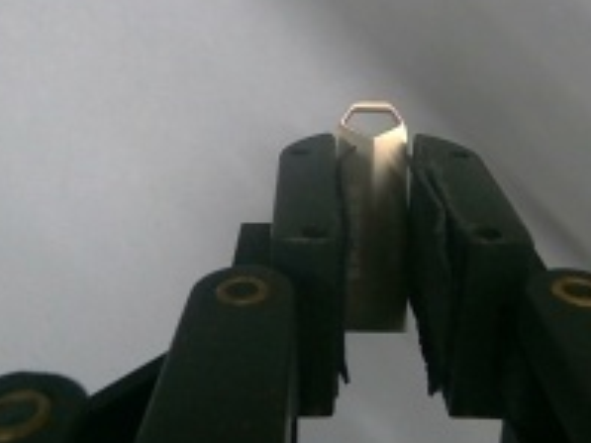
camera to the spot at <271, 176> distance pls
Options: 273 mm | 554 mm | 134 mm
134 mm
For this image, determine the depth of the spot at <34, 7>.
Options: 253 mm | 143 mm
143 mm
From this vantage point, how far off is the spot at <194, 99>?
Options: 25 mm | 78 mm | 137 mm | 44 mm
137 mm
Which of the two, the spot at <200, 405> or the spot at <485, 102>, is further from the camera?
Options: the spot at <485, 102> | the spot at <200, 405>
the spot at <485, 102>
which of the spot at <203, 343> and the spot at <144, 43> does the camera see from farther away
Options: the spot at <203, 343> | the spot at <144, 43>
the spot at <144, 43>
